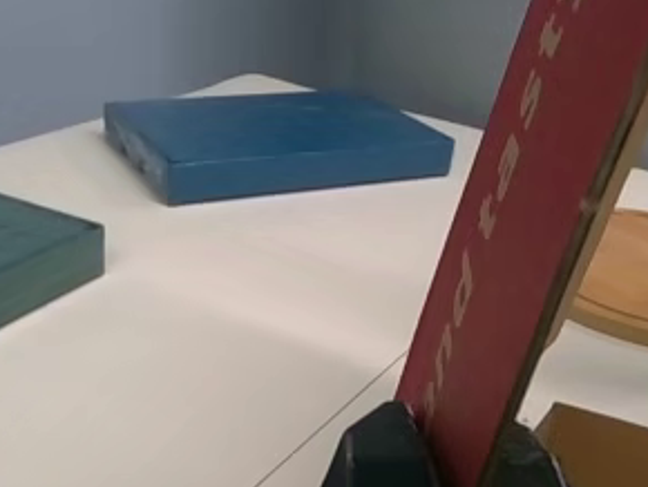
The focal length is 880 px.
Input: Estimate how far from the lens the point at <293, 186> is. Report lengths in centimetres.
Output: 65.8
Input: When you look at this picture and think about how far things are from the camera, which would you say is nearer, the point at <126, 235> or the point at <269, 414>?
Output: point at <269, 414>
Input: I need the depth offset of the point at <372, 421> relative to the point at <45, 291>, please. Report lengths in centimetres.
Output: -39.8
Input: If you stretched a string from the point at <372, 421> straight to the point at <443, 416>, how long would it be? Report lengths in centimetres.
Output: 0.8
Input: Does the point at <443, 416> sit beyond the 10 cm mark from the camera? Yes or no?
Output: No.
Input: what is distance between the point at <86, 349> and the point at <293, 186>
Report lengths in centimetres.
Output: 25.6
